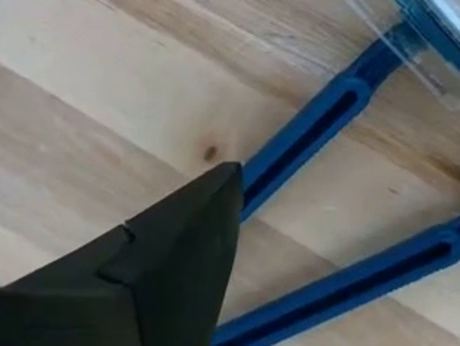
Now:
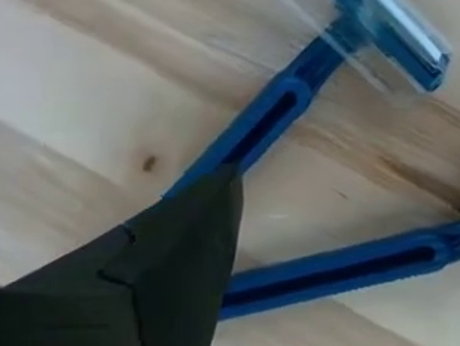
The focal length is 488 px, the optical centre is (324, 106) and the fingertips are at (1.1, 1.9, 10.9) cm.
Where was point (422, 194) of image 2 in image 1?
out of view
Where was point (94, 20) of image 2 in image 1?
[164, 17]
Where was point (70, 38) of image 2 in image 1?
[141, 33]
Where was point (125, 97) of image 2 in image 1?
[191, 91]
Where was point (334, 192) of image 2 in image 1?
[385, 188]
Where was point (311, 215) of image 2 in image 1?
[362, 209]
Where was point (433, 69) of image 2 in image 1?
out of view
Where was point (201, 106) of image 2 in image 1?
[262, 102]
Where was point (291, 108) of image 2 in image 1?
[350, 107]
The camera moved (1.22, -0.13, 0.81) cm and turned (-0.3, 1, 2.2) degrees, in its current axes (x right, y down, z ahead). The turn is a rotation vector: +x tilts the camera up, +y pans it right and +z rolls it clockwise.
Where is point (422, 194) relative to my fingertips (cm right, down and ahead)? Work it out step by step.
Match in image 1: out of view, so can't triangulate
Depth ≈ 12.3 cm
Right of the camera = (x − centre x) × depth ÷ focal length = (422 − 324) × 12.3 ÷ 488 = 2.5 cm
Down from the camera = (y − centre y) × depth ÷ focal length = (194 − 106) × 12.3 ÷ 488 = 2.2 cm
Offset = (right, down, depth) − fingertips = (2.5, 2.2, 12.3) − (1.1, 1.9, 10.9) = (1.4, 0.3, 1.4) cm
If I closed now, would that point be between the fingertips? maybe
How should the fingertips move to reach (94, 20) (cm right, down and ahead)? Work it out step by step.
Match in image 1: (164, 17)
Lens distortion: small
Without the rotation = (164, 17) rotated by (0.3, -1, -2.2) degrees = (151, 20)
Shift in x = 151 − 94 = 57 px
Pixels from centre = 151 − 324 = -173 px
Depth = (focal length × move right − pixels from centre × move ahead) ÷ shift = (488 × 1.22 − (-173) × 0.81) ÷ 57 = (595.36 − (-140.13)) ÷ 57 = 735.49 ÷ 57 = 12.9 cm
Right of the camera = (x − centre x) × depth ÷ focal length = (94 − 324) × 12.9 ÷ 488 = -6.1 cm
Down from the camera = (y − centre y) × depth ÷ focal length = (20 − 106) × 12.9 ÷ 488 = -2.3 cm
Offset = (right, down, depth) − fingertips = (-6.1, -2.3, 12.9) − (1.1, 1.9, 10.9) = (-7.2, -4.2, 2.0) cm
If I closed now, would that point be between the fingertips? no
